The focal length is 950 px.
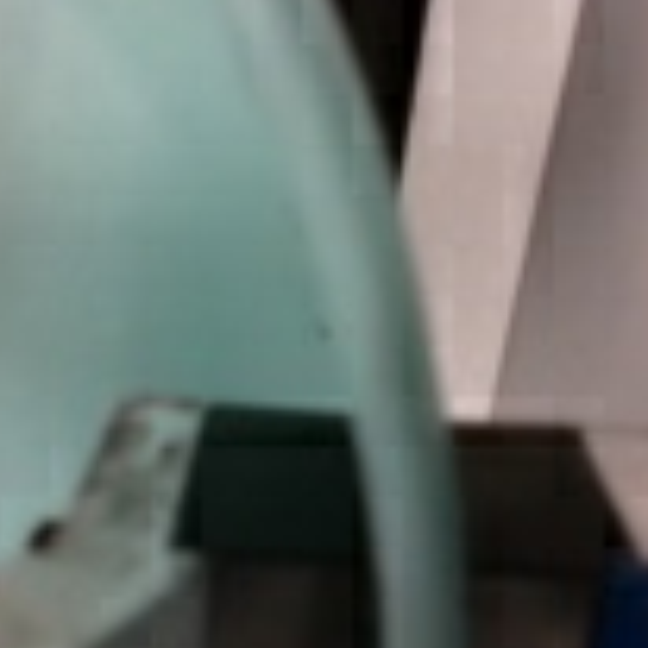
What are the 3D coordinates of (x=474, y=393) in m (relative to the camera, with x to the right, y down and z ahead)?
(0.024, 0.011, 0.149)

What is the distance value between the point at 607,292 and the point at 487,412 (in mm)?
44

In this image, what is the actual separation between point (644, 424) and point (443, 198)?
79 mm

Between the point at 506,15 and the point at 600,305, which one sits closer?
the point at 506,15

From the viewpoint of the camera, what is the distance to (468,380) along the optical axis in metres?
0.148

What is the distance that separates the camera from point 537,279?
0.587 feet

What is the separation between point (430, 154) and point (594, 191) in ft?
0.163

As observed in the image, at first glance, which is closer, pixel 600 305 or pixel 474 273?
pixel 474 273

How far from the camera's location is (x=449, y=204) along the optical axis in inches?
5.42

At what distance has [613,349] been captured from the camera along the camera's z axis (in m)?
0.182

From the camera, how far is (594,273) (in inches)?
6.97

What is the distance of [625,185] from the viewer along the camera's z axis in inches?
6.74

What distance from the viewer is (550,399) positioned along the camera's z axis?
0.615 ft

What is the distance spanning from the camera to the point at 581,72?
16.7 centimetres

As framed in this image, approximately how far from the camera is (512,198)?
13.6 centimetres

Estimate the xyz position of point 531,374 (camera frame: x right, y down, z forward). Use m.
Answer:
(0.041, 0.010, 0.186)

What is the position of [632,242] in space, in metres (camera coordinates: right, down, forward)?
(0.057, -0.015, 0.174)

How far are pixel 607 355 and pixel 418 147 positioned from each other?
70 millimetres

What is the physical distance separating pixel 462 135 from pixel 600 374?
0.234 ft
